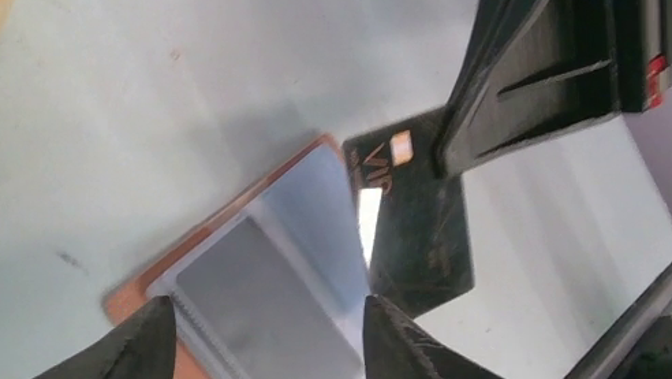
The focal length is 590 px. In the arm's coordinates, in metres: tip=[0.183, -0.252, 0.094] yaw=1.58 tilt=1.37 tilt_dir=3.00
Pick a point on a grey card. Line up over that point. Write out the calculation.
Grey card: at (272, 330)
Where the gripper would land: (128, 373)
Gap right in the picture ≈ 0.054 m
Gap up in the picture ≈ 0.023 m
Picture right, in the arm's axes = (cos(yaw), sin(yaw)) = (cos(1.58), sin(1.58)) = (-0.009, 1.000)
Picture up, in the arm's axes = (-sin(yaw), cos(yaw)) = (-1.000, -0.009)
Move = gap right · picture right + gap up · picture up = 0.054 · (-0.009, 1.000) + 0.023 · (-1.000, -0.009) = (-0.023, 0.054) m
Target = tip + move = (0.183, -0.252) + (-0.023, 0.054) = (0.160, -0.198) m
Distance to move = √((-0.023)² + 0.054²) = 0.059 m
Lined up before moving (within 0.02 m)? 0.059 ≥ 0.02, so no
